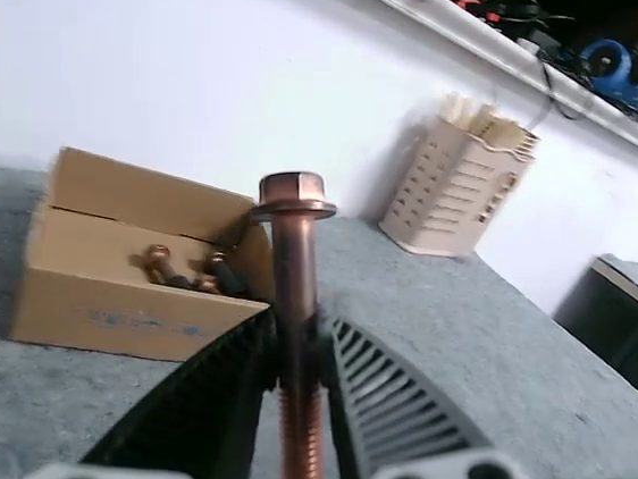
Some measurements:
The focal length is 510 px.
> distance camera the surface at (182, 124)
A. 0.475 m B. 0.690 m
A.
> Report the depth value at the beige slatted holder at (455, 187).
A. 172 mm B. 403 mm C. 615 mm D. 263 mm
C.
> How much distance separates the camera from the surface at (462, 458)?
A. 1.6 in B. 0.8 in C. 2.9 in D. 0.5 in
C.
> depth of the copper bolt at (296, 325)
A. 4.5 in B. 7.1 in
A.
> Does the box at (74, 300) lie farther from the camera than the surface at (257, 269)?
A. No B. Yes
A.
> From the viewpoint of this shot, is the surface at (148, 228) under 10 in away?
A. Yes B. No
B.
